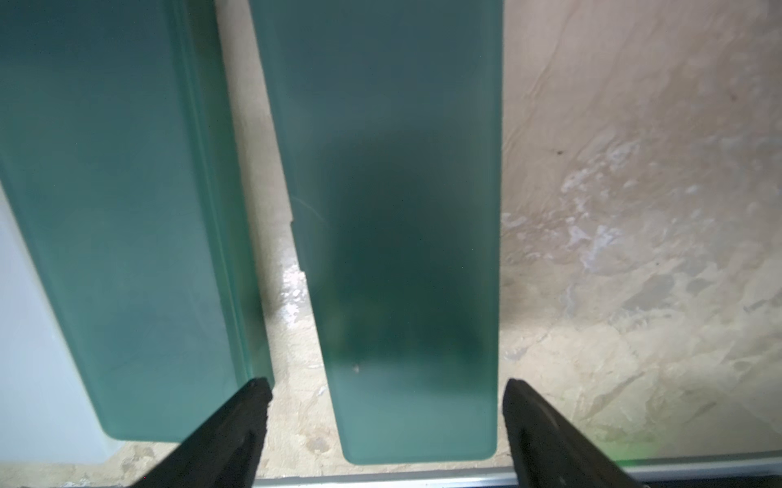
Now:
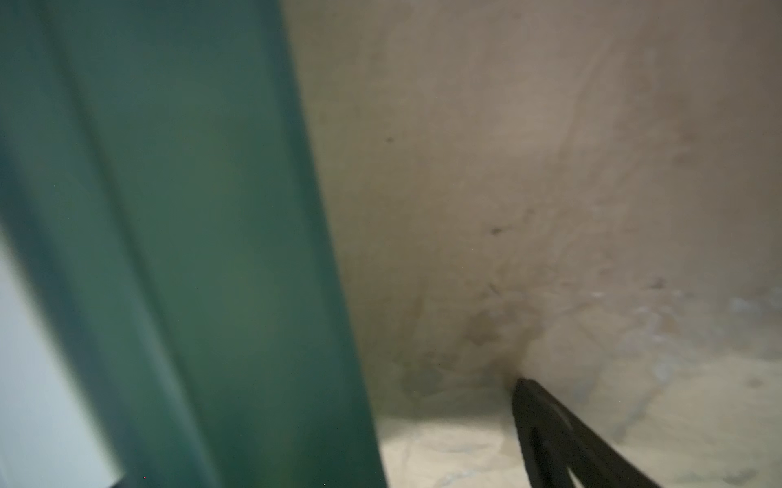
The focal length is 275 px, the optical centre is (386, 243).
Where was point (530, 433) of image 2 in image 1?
on the gripper
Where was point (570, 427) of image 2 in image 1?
on the gripper
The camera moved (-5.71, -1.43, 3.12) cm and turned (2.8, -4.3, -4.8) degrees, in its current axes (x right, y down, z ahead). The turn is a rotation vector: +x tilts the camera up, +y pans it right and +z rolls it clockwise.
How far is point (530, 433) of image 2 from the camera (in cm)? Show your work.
Same point in image 1: it moves with the camera, so can't triangulate
Depth: about 9.1 cm
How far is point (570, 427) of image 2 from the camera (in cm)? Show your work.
Same point in image 1: it moves with the camera, so can't triangulate
Depth: about 7.2 cm
